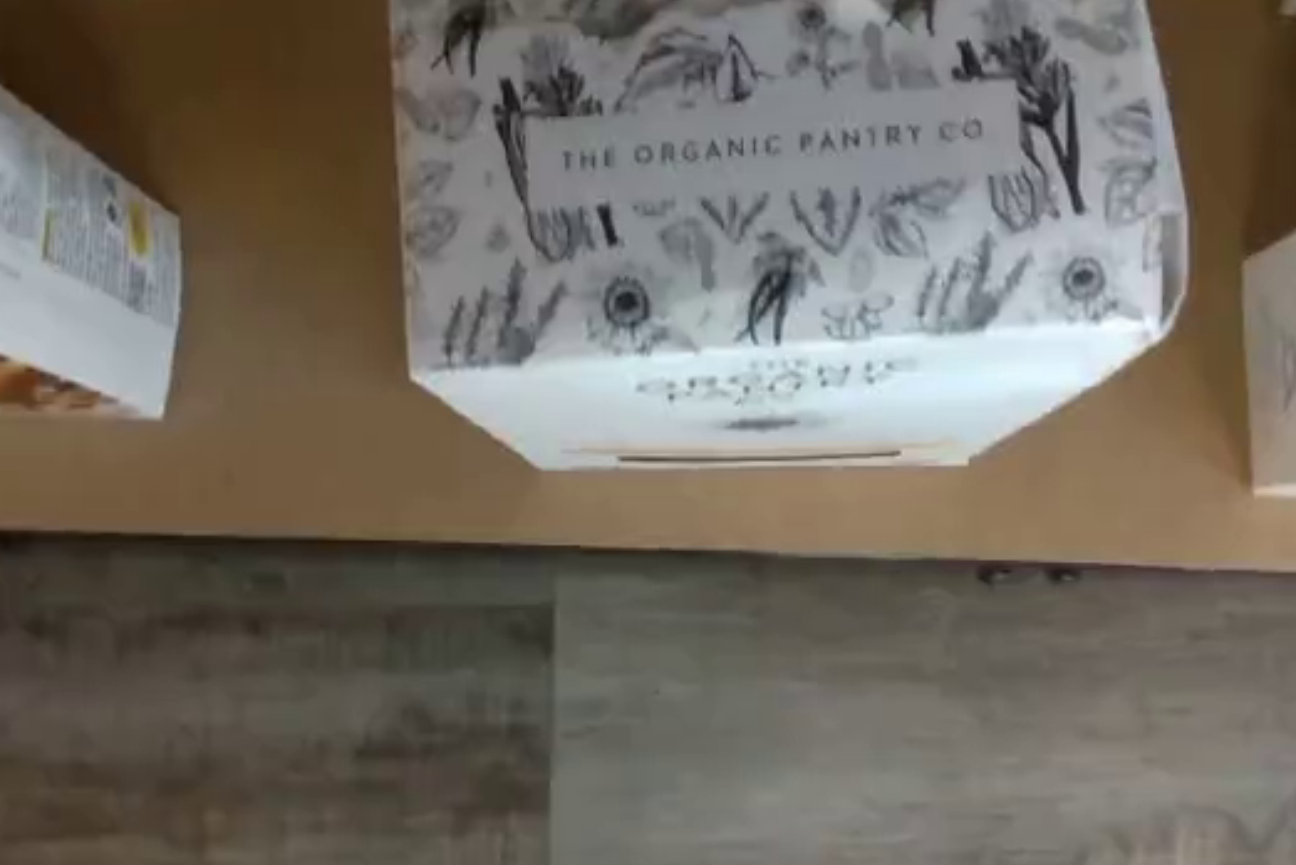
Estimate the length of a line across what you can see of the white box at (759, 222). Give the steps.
Real size ≈ 12.2 cm
Edge pixels: (404, 234), (1182, 209)
Size in pixels = √((1182 − 404)² + (234 − 209)²) = 778 px
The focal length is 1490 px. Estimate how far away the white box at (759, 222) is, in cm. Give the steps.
Depth = focal length × real size / size in pixels = 1490 × 12.2 / 778 = 23.4 cm
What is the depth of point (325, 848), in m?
0.47
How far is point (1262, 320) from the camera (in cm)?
40.2
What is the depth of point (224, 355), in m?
0.42
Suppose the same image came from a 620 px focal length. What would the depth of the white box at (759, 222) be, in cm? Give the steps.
Depth = focal length × real size / size in pixels = 620 × 12.2 / 778 = 9.7 cm
